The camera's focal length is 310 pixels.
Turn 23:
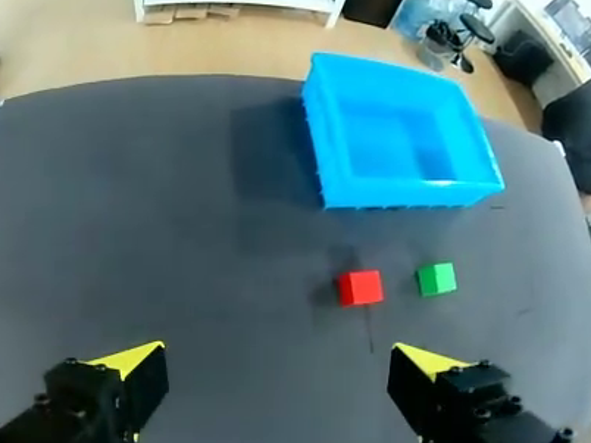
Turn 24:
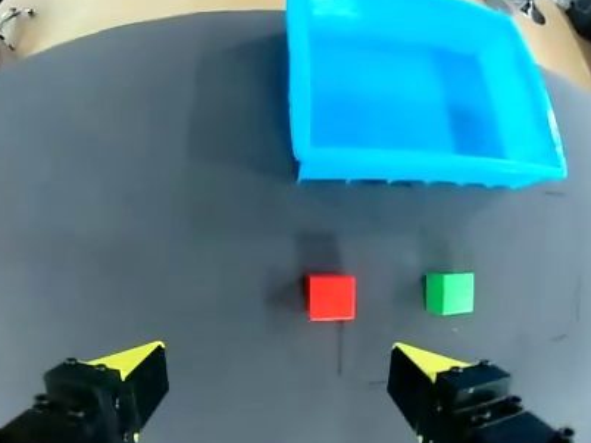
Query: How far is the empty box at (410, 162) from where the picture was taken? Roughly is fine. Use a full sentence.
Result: The range from the camera to the empty box at (410, 162) is 0.18 m.
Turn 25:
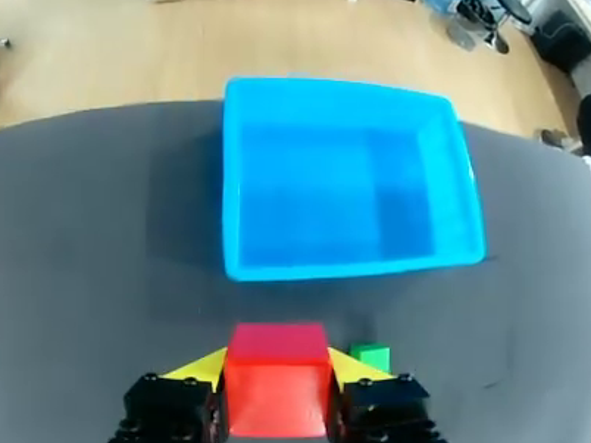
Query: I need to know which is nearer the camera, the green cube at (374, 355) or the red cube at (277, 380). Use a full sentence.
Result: Of the red cube at (277, 380) and the green cube at (374, 355), the one nearer the lens is the red cube.
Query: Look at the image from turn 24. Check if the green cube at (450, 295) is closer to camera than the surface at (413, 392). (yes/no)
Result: no
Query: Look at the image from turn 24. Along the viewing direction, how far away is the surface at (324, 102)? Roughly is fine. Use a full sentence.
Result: Seen from the camera, the surface at (324, 102) lies at a depth of 0.24 m.
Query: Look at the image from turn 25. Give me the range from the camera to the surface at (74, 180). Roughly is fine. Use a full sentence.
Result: The camera is separated from the surface at (74, 180) by 0.27 m.
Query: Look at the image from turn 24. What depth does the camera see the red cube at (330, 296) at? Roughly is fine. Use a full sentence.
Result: The red cube at (330, 296) lies at roughly 0.20 m from the camera.
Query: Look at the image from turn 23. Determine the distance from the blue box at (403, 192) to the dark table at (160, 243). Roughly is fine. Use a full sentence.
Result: A string stretched from the blue box at (403, 192) to the dark table at (160, 243) would measure 0.24 m.
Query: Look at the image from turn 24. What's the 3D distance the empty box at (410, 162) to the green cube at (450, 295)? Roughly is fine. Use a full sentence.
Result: The direct distance between the empty box at (410, 162) and the green cube at (450, 295) works out to 0.10 m.
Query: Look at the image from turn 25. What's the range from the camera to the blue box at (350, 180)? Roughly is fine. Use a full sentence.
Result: The photo places the blue box at (350, 180) at a depth of 0.31 m.
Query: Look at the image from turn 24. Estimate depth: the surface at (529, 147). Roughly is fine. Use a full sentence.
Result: The distance from the camera to the surface at (529, 147) is 0.22 m.
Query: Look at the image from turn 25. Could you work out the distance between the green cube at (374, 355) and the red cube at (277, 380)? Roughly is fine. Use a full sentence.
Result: Going straight from the green cube at (374, 355) to the red cube at (277, 380) covers 0.19 m.
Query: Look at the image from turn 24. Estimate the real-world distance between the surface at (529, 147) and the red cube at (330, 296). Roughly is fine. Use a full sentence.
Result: The estimated distance from the red cube at (330, 296) to the surface at (529, 147) is 0.22 m.
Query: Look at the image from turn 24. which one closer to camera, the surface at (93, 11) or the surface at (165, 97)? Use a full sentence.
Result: In the depth comparison of the surface at (93, 11) and the surface at (165, 97), the closer one is the surface at (165, 97).
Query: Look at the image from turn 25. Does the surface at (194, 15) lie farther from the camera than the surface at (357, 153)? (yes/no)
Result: yes
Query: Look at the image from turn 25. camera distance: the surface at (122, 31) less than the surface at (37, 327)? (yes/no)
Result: no
